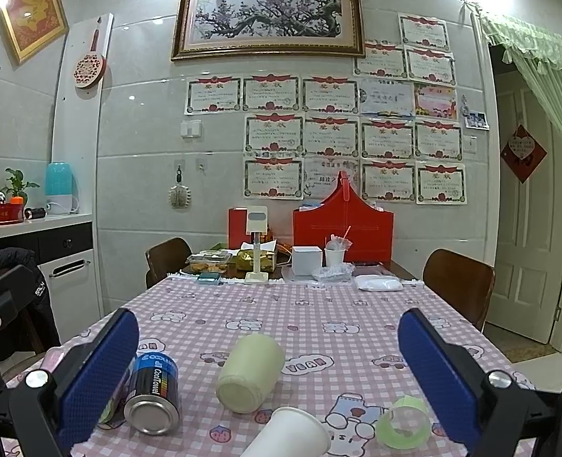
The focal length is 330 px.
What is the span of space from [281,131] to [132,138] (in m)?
0.780

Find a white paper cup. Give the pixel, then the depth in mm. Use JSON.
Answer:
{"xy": [280, 452], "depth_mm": 247}

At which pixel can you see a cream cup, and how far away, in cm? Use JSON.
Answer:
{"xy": [250, 373], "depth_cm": 37.7}

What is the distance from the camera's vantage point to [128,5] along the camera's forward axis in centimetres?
144.7

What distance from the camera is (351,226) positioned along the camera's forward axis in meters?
1.295

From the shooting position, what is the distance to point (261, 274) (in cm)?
103.0

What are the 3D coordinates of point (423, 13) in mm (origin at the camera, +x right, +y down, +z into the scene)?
(785, -1148, 1355)

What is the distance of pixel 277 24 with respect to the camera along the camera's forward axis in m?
1.407

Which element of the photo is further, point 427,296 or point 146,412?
point 427,296

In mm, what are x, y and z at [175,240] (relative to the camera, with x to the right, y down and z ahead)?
(-446, 54, 1337)

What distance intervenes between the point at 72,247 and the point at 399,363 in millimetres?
1534

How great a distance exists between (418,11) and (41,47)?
2.127m

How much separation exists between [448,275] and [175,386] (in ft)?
3.231

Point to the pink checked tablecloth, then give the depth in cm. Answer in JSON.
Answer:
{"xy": [321, 312], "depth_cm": 76.3}

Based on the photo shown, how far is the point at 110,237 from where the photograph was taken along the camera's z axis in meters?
1.591

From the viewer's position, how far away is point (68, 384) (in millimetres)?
64

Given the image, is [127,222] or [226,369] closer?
[226,369]

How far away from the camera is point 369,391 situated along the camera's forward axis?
0.430 m

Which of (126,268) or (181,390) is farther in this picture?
(126,268)

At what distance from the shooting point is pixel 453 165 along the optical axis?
1.441 metres

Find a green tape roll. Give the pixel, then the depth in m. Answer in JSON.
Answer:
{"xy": [403, 421], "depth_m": 0.344}
